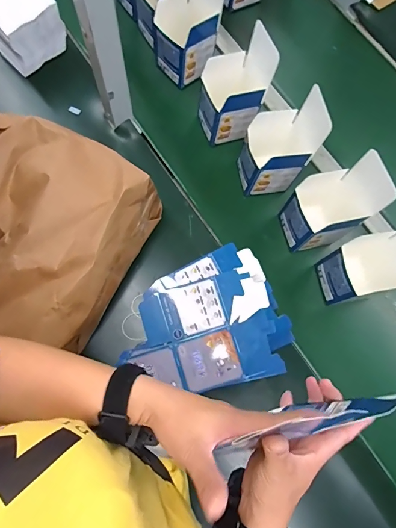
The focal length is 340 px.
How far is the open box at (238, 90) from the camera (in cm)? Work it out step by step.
Edges: (261, 21), (208, 142)
Actual size ≈ 23.3 cm
Size in pixels = √((261 - 208)² + (142 - 21)²) = 132 px
Distance from the camera = focal length · actual size / size in pixels = 340 · 23.3 / 132 = 60.0 cm
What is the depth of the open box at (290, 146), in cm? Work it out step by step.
Edges: (321, 92), (242, 189)
Actual size ≈ 21.2 cm
Size in pixels = √((321 - 242)² + (189 - 92)²) = 125 px
Distance from the camera = focal length · actual size / size in pixels = 340 · 21.2 / 125 = 57.7 cm
